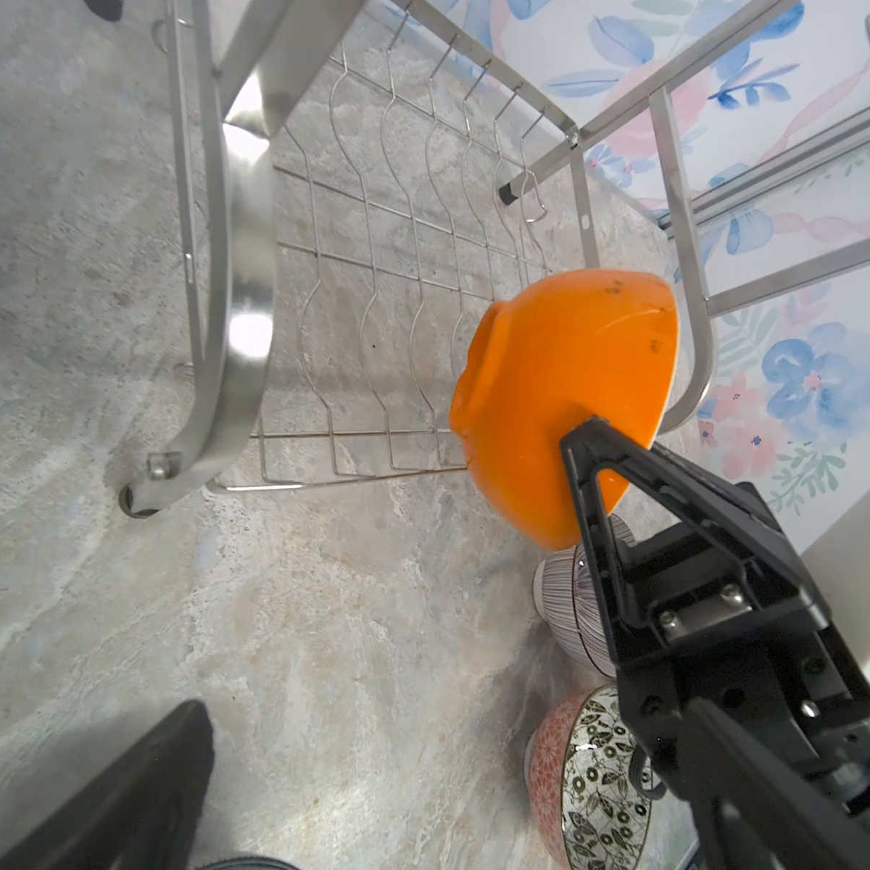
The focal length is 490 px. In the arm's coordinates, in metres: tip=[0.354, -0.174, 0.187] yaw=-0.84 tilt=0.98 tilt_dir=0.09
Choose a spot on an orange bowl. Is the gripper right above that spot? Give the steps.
Orange bowl: pixel (571, 354)
Spot straight below the gripper: (184, 649)
Offset right in the picture ≈ 0.066 m
Offset up in the picture ≈ 0.096 m
Picture right, in the arm's axes = (cos(yaw), sin(yaw)) = (cos(-0.84), sin(-0.84)) = (0.667, -0.745)
Picture up, in the arm's axes = (-sin(yaw), cos(yaw)) = (0.745, 0.667)
Move = offset right × picture right + offset up × picture up = 0.066 × (0.667, -0.745) + 0.096 × (0.745, 0.667) = (0.116, 0.015) m
New position = tip + move = (0.354, -0.174) + (0.116, 0.015) = (0.470, -0.159) m
Length of the move = √(0.116² + 0.015²) = 0.117 m
Lined up (within 0.02 m)? 0.117 ≥ 0.02, so no
